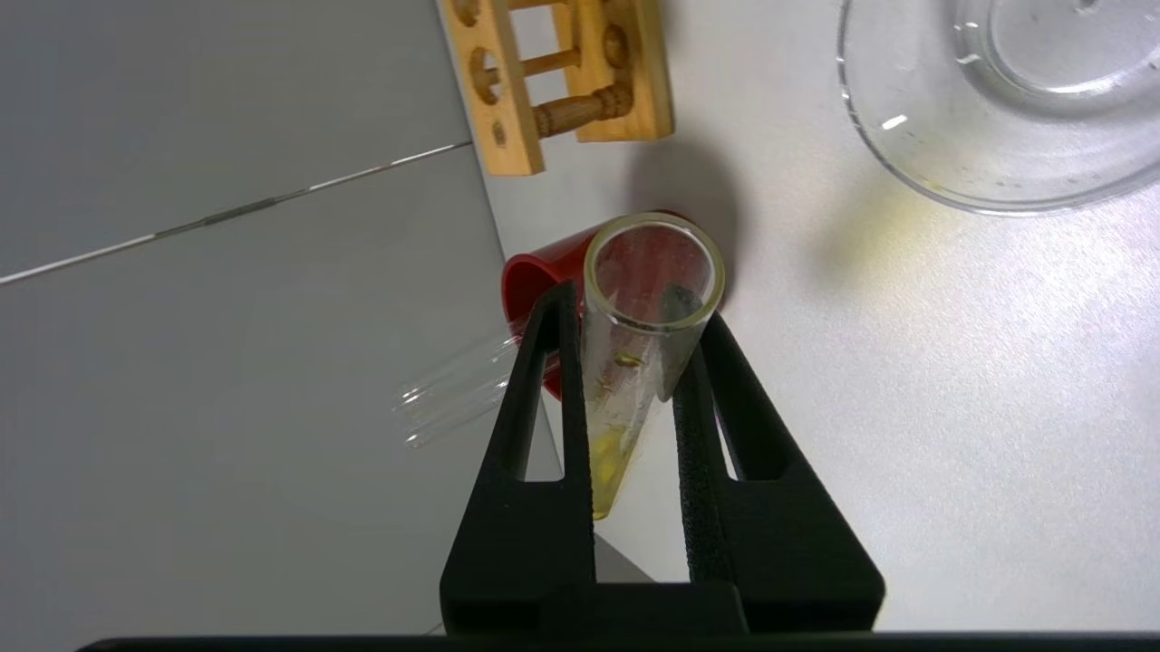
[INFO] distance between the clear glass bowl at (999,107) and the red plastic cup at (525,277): 20.4 centimetres
